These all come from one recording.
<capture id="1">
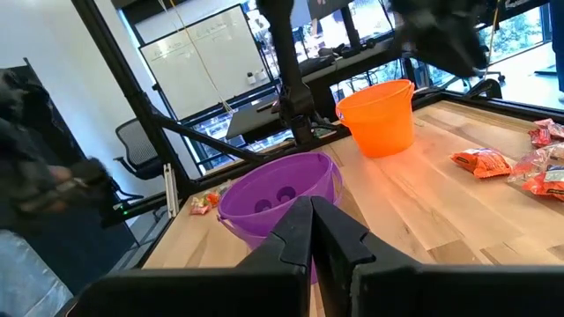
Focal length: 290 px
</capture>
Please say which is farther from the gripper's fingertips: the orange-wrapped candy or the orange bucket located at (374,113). the orange bucket
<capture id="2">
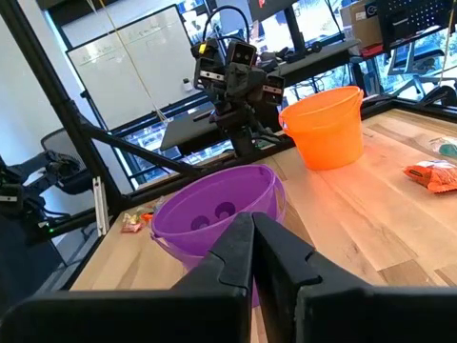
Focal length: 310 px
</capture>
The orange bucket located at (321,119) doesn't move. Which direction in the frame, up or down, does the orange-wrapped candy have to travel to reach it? up
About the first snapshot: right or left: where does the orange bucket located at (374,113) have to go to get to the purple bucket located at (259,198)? left
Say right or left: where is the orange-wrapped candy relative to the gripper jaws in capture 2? right
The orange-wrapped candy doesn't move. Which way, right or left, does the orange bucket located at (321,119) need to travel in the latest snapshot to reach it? right
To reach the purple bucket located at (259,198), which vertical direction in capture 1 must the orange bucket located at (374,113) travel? down
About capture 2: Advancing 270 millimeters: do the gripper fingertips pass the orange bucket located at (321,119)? nope
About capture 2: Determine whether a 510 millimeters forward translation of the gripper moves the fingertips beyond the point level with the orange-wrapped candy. yep
